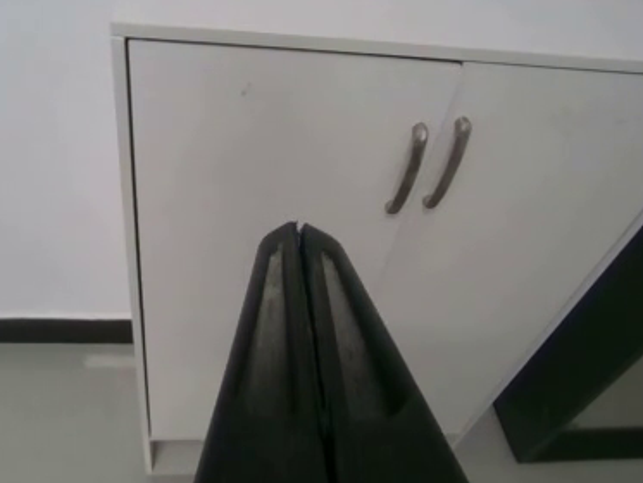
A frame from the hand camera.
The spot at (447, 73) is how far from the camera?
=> ~40.7 cm
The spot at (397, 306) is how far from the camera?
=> ~60.0 cm
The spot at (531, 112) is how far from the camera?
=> ~45.5 cm
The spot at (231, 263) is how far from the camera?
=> ~50.4 cm
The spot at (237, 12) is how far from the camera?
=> ~37.0 cm
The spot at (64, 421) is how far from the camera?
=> ~87.1 cm
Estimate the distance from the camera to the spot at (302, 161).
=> ~43.7 cm
